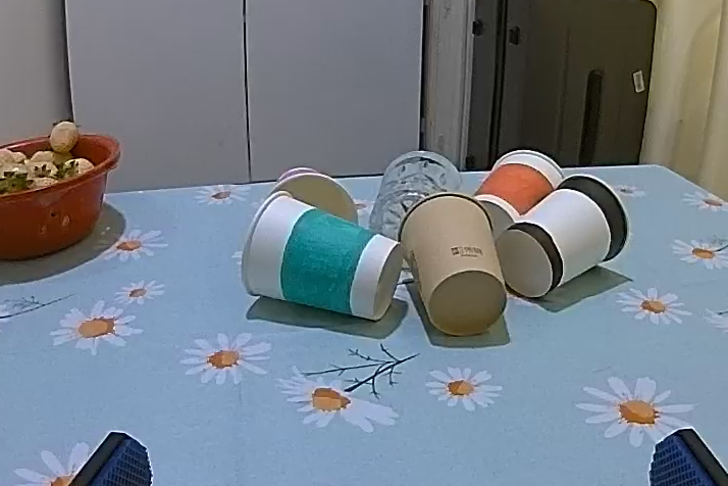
**Question:** To slide the brown paper cup at <444, 232> toward the teal-banded cup at <302, 255>, which way should I push it, right or left, from the camera's view?
**Answer:** Left

**Question:** Would a rightward swipe starting at the brown paper cup at <444, 232>, as seen by the camera, head toward the teal-banded cup at <302, 255>?
**Answer:** No

